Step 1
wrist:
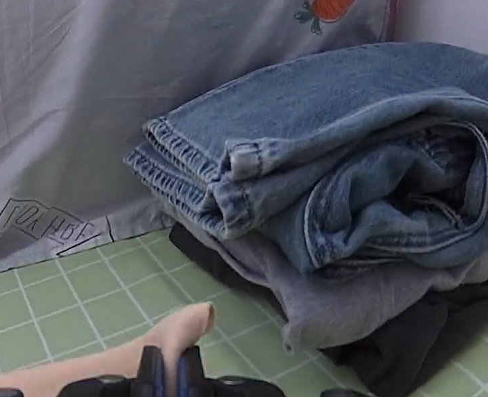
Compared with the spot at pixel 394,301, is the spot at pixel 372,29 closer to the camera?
no

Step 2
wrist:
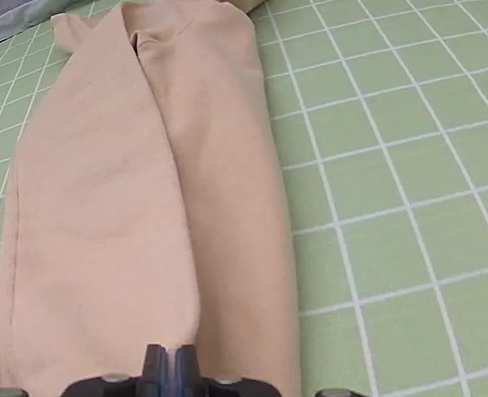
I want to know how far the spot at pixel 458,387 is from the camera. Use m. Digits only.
0.191

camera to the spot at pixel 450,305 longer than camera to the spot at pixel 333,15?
no

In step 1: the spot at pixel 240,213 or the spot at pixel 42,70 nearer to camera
spot at pixel 240,213

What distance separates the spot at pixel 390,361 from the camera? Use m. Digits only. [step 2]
0.207

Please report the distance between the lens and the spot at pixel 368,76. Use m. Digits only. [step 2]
0.338

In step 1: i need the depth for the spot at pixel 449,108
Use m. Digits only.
0.271

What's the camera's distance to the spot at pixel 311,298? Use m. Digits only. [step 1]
0.262

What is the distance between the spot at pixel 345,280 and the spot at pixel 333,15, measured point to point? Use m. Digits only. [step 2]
0.255

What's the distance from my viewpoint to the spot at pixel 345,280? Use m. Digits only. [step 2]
0.240

